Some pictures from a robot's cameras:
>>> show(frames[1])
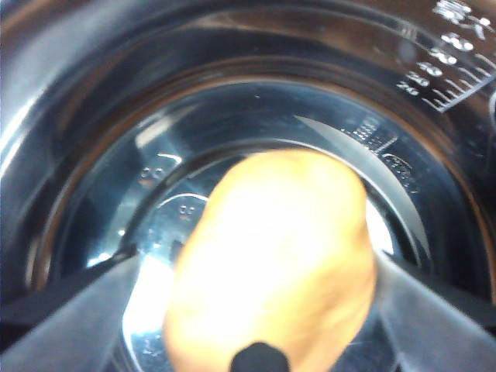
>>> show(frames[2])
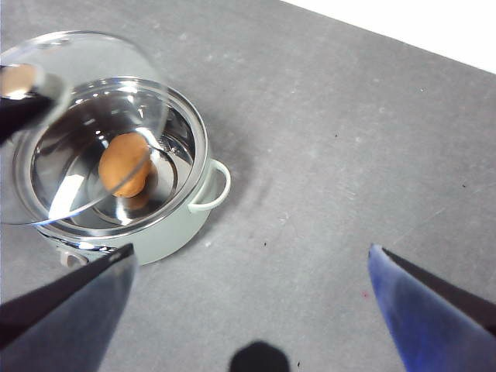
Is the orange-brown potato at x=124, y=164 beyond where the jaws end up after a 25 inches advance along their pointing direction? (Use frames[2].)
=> No
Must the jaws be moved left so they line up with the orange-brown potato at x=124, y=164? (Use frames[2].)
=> Yes
